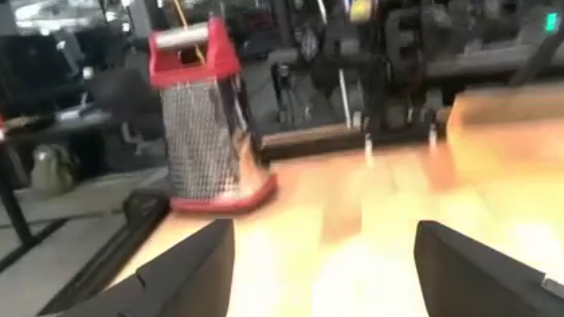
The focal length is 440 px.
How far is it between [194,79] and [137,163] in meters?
3.323

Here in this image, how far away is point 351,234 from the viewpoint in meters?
0.507

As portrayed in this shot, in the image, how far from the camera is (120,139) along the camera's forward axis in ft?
11.995

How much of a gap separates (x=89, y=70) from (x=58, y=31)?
38.4 cm

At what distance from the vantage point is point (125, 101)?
7.650 feet

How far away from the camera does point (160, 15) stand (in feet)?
11.139

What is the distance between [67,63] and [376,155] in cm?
349.9

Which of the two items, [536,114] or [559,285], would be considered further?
[536,114]

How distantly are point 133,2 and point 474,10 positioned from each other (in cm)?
333.2

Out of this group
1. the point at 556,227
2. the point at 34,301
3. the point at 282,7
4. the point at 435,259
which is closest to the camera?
the point at 435,259

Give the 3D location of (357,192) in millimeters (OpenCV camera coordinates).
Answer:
(106, 48, 610)

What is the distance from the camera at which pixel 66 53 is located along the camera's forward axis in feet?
11.635

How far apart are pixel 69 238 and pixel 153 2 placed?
185.2 centimetres

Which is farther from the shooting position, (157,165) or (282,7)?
(157,165)

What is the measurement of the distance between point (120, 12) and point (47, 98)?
3.180 feet

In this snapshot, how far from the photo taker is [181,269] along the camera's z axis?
76 mm

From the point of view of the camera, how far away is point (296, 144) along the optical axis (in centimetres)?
81.8

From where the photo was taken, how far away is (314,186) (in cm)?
66.8

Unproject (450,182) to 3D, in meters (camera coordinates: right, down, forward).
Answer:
(0.227, 0.032, 0.584)

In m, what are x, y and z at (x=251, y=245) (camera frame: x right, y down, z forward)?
(-0.037, 0.106, 0.529)

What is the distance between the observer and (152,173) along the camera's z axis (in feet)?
11.989

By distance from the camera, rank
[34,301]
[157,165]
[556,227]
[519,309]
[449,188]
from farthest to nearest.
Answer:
[157,165] > [34,301] > [449,188] > [556,227] > [519,309]

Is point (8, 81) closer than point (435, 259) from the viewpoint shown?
No
